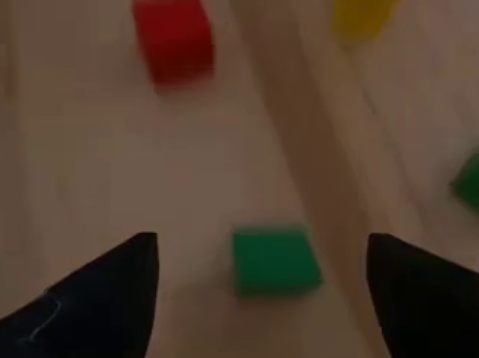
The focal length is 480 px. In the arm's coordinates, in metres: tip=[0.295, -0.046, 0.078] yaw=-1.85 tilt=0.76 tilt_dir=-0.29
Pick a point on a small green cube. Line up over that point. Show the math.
Small green cube: pixel (274, 261)
Going straight down, the gripper lands at: (248, 298)
Error right in the image ≈ 0.009 m
Error up in the image ≈ 0.011 m
Image right, in the arm's axes = (cos(yaw), sin(yaw)) = (cos(-1.85), sin(-1.85)) = (-0.276, -0.961)
Image up, in the arm's axes = (-sin(yaw), cos(yaw)) = (0.961, -0.276)
Move = error right × image right + error up × image up = 0.009 × (-0.276, -0.961) + 0.011 × (0.961, -0.276) = (0.008, -0.012) m
New position = tip + move = (0.295, -0.046) + (0.008, -0.012) = (0.303, -0.058) m
Length of the move = √(0.008² + (-0.012)²) = 0.014 m
Lined up already (within 0.02 m)? 0.014 < 0.02, so yes
